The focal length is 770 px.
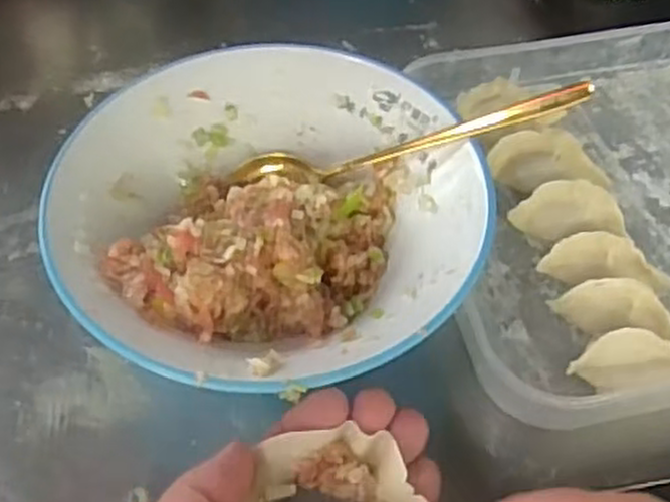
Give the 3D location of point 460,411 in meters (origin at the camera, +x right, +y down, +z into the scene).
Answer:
(0.064, 0.081, 0.392)

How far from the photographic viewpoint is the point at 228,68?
0.409 metres

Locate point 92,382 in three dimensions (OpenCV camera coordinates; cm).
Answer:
(-11.4, 6.2, 36.6)

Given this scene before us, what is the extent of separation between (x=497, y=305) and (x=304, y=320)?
0.105 m

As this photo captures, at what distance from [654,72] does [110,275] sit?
37.2 centimetres

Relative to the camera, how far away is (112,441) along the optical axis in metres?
0.351

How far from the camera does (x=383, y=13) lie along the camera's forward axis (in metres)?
0.718

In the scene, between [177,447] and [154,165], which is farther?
[154,165]

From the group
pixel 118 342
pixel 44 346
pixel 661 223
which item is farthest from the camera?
pixel 661 223

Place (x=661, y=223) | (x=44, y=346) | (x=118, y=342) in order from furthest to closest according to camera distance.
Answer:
(x=661, y=223) → (x=44, y=346) → (x=118, y=342)

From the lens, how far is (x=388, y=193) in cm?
39.1

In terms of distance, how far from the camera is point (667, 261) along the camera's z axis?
0.402 meters

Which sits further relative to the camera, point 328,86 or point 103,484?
point 328,86

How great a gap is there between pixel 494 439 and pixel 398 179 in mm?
139

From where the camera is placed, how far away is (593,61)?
0.484 metres

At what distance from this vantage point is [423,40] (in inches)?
20.96

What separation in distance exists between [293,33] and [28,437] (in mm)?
485

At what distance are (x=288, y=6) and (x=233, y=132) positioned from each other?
349 millimetres

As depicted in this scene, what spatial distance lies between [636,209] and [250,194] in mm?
215

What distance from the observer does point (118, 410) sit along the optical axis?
1.180 ft

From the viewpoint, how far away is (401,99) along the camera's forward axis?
1.301 ft

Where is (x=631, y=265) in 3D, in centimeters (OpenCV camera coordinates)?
(14.4, 0.7, 37.3)
